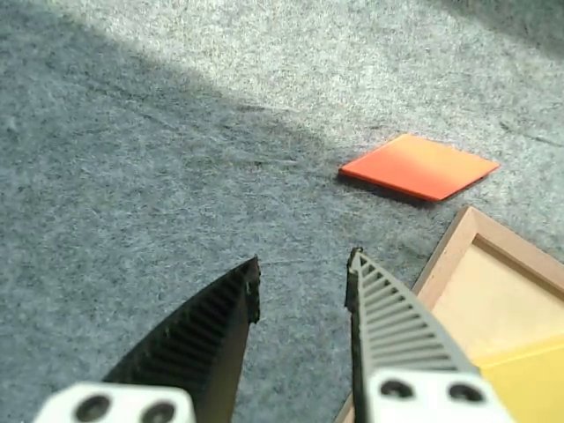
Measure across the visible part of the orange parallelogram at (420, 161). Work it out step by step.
Physical size ≈ 2.6 cm
Endpoints: (410, 195), (427, 140)
Apparent size = √((427 - 410)² + (195 - 140)²) = 58 px
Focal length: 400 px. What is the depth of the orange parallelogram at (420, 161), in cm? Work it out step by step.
Distance = focal length · physical size / apparent size = 400 · 2.6 / 58 = 17.9 cm
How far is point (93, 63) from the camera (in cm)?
18.2
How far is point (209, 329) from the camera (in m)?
0.10
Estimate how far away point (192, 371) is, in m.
0.09
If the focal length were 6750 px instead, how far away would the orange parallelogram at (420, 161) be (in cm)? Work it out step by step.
Distance = focal length · physical size / apparent size = 6750 · 2.6 / 58 = 302.6 cm
